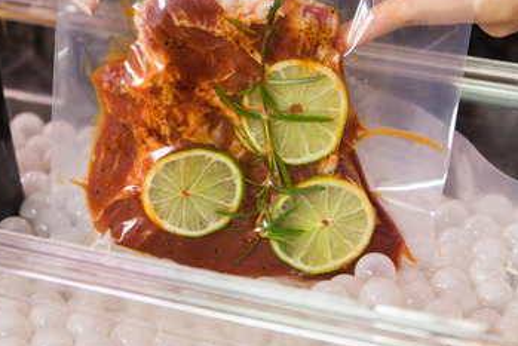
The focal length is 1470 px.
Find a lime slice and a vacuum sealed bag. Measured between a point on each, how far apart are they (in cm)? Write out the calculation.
Lime slice: pixel (322, 224), depth ≈ 70.6 cm
Vacuum sealed bag: pixel (261, 77), depth ≈ 70.0 cm
Gap across the image ≈ 7.6 cm
Depth gap = 70.6 - 70.0 = 0.6 cm
Total distance = √(gap across the image² + depth gap²) = √(7.6² + 0.6²) = 7.6 cm
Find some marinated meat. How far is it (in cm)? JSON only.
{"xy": [199, 115], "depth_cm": 70.8}
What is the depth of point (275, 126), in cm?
70.0
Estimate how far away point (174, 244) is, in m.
0.71
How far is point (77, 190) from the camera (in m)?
0.75
